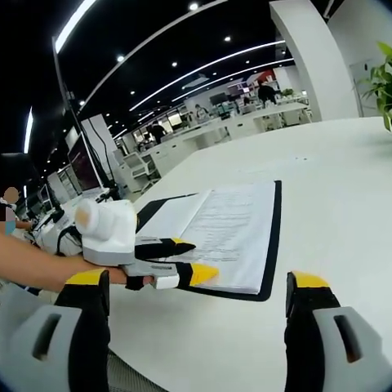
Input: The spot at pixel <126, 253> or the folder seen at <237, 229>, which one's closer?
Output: spot at pixel <126, 253>
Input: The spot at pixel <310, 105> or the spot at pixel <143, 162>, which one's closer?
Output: spot at pixel <310, 105>
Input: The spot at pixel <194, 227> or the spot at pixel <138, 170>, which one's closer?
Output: spot at pixel <194, 227>
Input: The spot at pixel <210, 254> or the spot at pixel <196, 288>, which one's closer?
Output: spot at pixel <196, 288>
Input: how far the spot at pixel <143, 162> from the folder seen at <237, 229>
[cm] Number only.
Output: 309.2
